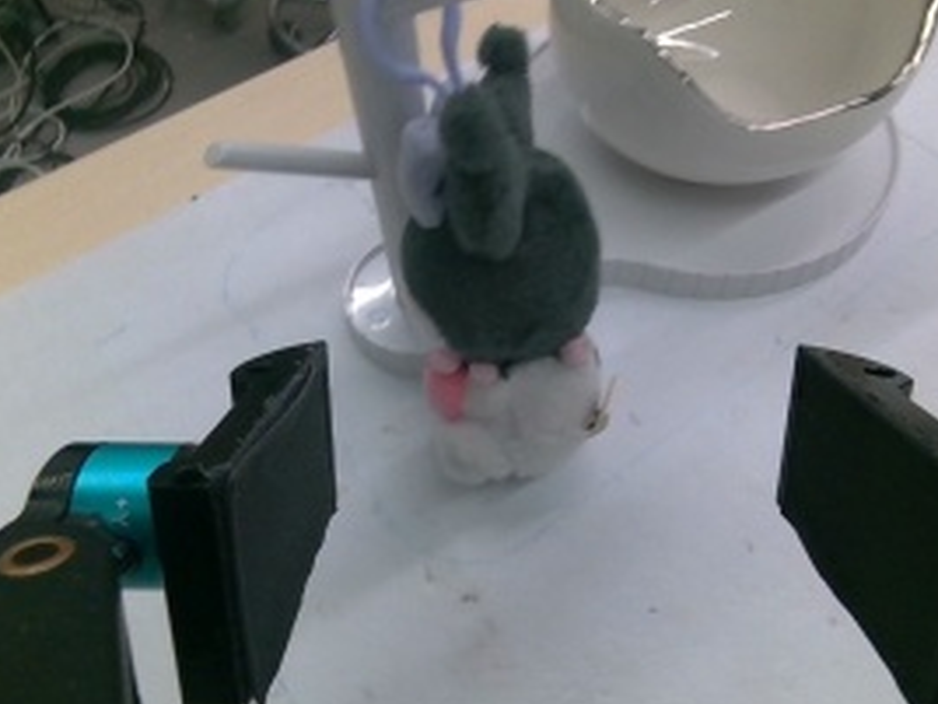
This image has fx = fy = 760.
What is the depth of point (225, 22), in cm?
139.1
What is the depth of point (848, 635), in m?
0.23
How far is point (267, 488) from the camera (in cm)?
8.2
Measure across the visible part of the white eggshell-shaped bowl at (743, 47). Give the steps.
Physical size ≈ 12.2 cm
Opposite edges: (561, 63), (918, 63)
Size in the image = 918 - 561 = 357 px
